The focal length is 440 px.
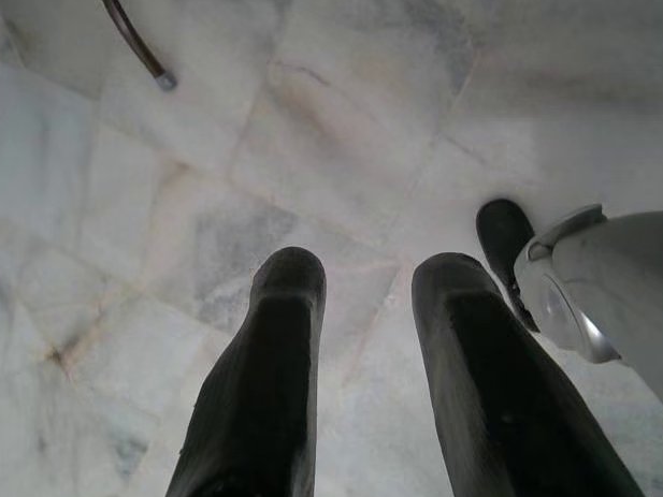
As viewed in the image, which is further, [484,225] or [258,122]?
[258,122]

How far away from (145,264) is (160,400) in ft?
0.810

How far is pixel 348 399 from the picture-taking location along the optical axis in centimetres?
67.5

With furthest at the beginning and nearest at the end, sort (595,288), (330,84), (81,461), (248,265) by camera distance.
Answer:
(81,461) > (248,265) > (330,84) > (595,288)

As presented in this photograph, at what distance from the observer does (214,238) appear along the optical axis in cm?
69.5

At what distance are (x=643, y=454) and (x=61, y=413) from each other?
98.6 centimetres

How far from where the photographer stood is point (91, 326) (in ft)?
2.611

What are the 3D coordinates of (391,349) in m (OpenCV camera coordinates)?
(0.089, 0.149, 0.645)

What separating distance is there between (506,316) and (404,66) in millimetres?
578

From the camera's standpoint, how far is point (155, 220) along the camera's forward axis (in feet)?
2.364

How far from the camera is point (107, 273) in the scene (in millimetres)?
766

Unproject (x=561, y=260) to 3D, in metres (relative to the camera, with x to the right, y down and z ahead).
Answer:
(0.132, 0.007, 0.247)

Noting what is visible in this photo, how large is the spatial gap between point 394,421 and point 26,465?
77.8 centimetres

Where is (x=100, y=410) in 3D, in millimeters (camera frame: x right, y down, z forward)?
(-434, 305, 821)

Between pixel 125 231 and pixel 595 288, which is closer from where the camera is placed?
pixel 595 288

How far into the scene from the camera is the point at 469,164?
582 mm

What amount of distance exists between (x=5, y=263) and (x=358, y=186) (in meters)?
0.701

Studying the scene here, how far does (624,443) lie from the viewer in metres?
0.591

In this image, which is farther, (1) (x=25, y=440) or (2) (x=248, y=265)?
(1) (x=25, y=440)

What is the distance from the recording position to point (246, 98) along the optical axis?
25.41 inches

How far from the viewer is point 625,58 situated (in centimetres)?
52.3

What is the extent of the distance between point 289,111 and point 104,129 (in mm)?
327

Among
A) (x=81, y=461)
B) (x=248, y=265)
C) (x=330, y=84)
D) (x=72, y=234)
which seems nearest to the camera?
(x=330, y=84)
